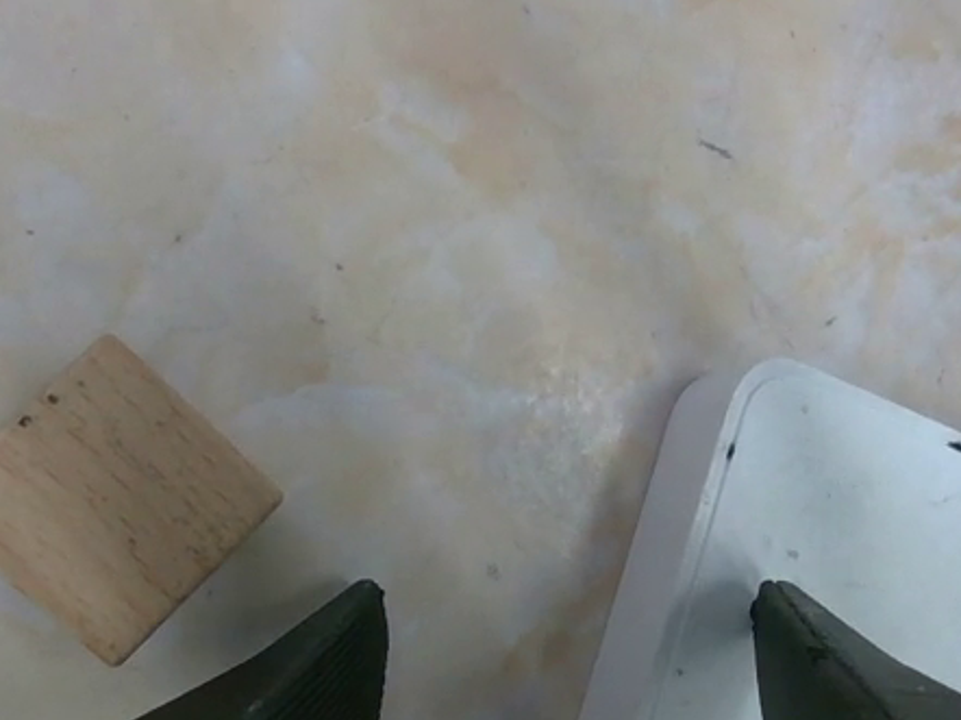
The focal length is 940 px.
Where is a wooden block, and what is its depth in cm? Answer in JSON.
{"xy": [105, 497], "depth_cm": 11.4}
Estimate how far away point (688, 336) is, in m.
0.17
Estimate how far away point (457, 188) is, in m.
0.16
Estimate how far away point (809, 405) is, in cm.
15.6
